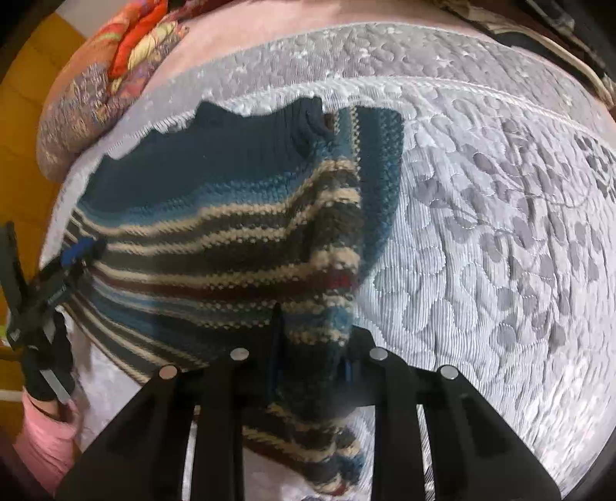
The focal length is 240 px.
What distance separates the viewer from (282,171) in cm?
13.6

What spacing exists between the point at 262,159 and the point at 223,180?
0.029 metres

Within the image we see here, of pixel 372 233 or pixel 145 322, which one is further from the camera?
pixel 145 322

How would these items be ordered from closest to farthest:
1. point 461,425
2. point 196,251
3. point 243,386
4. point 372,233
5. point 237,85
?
point 461,425 < point 243,386 < point 372,233 < point 196,251 < point 237,85

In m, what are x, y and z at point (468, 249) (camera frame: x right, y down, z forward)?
(0.102, -0.003, 0.125)

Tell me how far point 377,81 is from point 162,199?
22.4cm

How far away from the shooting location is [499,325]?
10.9 cm

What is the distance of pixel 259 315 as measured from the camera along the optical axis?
123mm

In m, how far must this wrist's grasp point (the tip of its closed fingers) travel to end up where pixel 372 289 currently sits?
0.041

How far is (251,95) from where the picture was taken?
0.730ft

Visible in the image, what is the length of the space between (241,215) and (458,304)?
140 millimetres

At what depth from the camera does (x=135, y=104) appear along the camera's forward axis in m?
0.345

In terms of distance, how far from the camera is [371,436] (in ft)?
0.376

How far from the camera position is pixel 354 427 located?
119 mm

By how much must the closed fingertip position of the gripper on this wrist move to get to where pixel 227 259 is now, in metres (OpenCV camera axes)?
(-0.048, -0.033, 0.002)

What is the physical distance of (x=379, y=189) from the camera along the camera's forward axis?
123mm

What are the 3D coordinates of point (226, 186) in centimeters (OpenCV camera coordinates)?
(-5.2, -4.2, 13.8)

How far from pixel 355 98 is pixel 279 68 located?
0.408 feet

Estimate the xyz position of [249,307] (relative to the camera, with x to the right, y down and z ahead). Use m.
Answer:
(-0.032, 0.030, 0.126)

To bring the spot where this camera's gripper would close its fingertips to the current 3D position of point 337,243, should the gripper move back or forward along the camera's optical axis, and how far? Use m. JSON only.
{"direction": "back", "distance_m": 0.034}

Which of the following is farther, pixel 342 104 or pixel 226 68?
pixel 226 68

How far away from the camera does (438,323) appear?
12.2 centimetres

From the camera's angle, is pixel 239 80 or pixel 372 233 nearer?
pixel 372 233

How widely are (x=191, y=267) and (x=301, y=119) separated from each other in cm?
12.5

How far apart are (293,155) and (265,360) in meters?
0.117

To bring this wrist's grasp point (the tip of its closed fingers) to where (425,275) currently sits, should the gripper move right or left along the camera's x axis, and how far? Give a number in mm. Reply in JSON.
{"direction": "right", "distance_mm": 70}

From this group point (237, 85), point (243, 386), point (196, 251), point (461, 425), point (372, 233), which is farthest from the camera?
point (237, 85)
